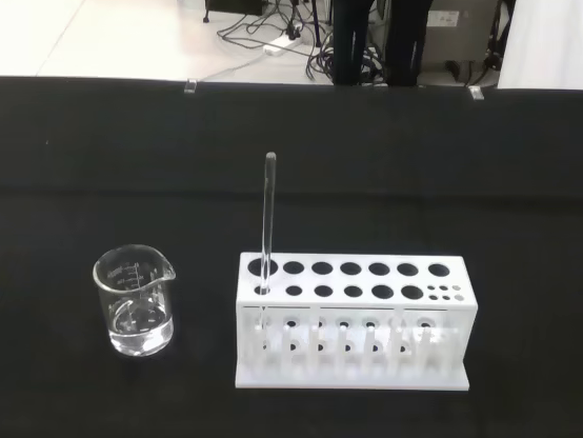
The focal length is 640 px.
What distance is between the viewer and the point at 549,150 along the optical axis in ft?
3.241

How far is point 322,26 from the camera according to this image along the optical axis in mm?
3105

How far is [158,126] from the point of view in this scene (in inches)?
39.74

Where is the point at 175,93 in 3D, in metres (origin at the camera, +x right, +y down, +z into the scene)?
(-0.197, -0.214, 1.101)

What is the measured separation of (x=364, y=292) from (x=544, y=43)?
1312 mm

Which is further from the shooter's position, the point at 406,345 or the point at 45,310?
the point at 45,310

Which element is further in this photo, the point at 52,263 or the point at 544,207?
the point at 544,207

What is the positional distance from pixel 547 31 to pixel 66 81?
1185 mm

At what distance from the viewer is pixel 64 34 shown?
9.913 feet

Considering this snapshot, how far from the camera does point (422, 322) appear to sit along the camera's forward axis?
0.616 metres

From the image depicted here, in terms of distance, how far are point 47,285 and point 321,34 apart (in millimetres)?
2566

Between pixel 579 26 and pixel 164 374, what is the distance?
135.1cm

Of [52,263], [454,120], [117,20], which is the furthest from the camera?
[117,20]

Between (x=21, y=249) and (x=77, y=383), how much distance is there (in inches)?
8.94

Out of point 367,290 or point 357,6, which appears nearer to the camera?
point 367,290

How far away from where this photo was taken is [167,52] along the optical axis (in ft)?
9.558

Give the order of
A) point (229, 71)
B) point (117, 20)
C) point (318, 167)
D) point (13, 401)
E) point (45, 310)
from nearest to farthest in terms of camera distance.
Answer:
point (13, 401) → point (45, 310) → point (318, 167) → point (229, 71) → point (117, 20)

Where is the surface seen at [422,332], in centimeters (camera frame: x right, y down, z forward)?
(12.6, 11.0, 61.8)

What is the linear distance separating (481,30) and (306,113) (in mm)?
1901

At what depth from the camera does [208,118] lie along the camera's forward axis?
40.82 inches

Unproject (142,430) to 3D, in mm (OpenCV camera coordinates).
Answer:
(-135, 193, 589)

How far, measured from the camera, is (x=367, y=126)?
103.0 cm

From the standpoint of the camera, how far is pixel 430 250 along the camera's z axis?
31.34 inches
